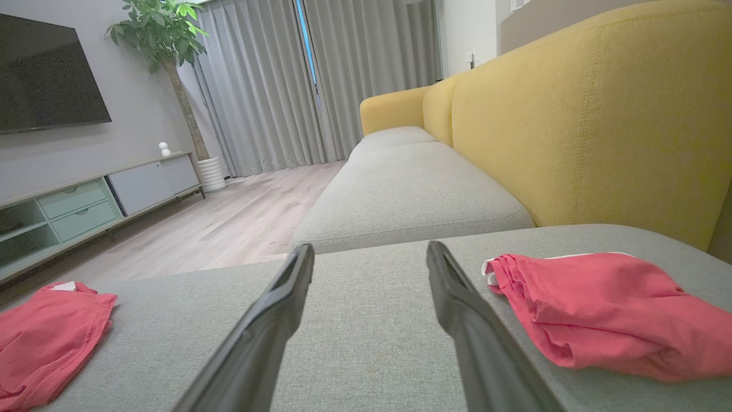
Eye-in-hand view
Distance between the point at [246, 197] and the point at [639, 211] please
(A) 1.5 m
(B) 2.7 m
B
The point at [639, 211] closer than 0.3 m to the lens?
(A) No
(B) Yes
A
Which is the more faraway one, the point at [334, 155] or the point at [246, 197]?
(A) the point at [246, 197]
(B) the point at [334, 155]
B
